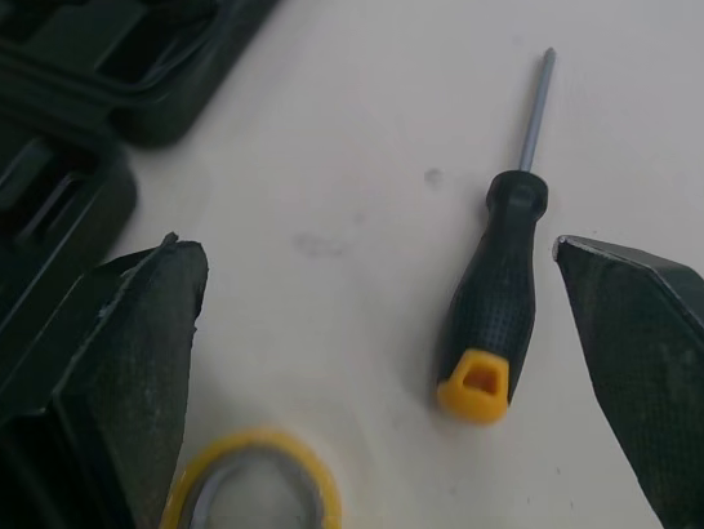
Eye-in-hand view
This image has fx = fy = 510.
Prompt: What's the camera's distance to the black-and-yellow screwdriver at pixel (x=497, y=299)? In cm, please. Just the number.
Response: 15.5

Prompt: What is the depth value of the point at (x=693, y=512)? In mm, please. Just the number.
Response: 64

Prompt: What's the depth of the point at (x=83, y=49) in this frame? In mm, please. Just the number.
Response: 184

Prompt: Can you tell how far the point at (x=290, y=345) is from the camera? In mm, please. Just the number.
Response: 166

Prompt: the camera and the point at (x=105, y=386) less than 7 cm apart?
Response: Yes

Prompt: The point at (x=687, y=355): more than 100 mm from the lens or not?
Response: No

